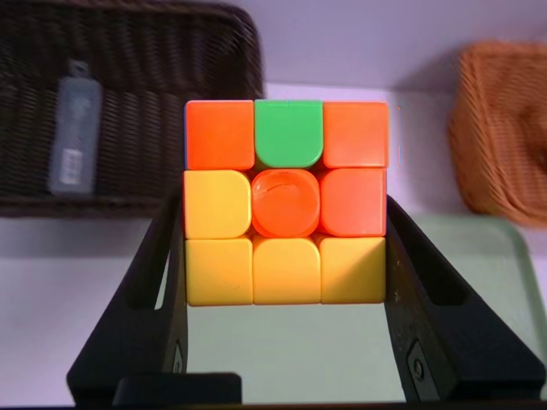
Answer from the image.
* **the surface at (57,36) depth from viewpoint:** 33 centimeters
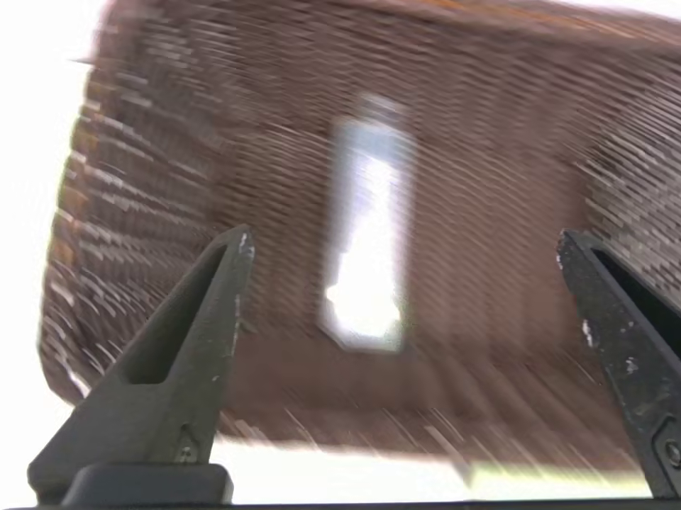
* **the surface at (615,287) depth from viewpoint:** 9 centimeters
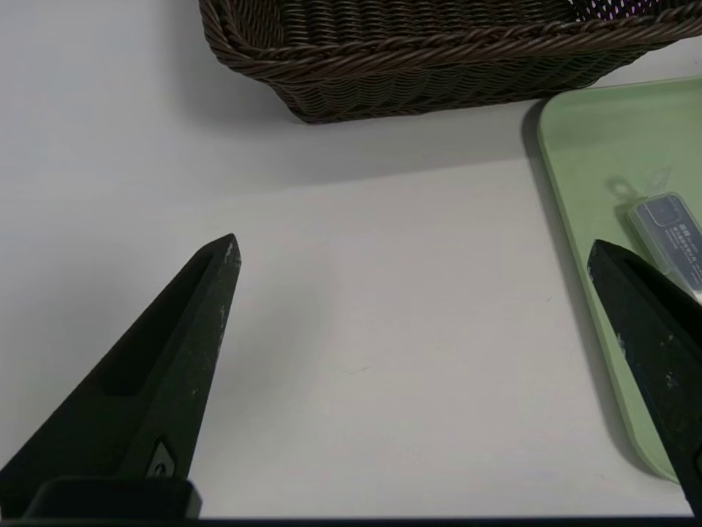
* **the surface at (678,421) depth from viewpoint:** 8 centimeters
